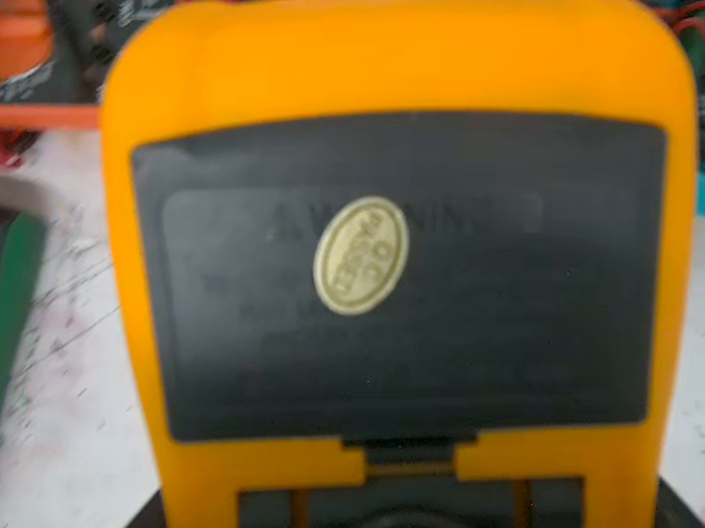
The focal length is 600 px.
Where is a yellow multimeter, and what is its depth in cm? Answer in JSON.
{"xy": [397, 241], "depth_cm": 6.4}
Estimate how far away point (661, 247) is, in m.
0.066
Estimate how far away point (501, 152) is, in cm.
6.3
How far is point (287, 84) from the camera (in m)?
0.062
